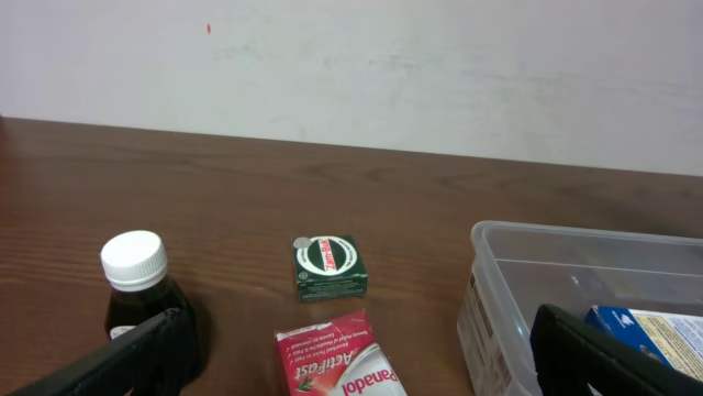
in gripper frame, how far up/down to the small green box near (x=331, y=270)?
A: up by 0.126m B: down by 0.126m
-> B: down by 0.126m
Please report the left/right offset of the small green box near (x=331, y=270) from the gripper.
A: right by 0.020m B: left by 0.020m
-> B: left by 0.020m
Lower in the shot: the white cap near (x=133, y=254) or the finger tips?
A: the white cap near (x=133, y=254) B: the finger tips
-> B: the finger tips
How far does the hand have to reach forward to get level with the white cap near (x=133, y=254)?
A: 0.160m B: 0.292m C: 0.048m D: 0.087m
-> D: 0.087m
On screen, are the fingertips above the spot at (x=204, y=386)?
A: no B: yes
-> B: yes
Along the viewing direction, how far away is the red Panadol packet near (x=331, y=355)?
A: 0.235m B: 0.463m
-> A: 0.235m
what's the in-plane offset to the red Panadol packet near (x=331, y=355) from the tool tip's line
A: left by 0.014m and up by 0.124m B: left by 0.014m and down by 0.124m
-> B: left by 0.014m and down by 0.124m
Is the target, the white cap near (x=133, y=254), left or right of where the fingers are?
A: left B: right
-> A: left
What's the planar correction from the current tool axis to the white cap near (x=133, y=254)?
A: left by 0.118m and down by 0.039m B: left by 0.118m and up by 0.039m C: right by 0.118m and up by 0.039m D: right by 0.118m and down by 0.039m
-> A: left by 0.118m and down by 0.039m
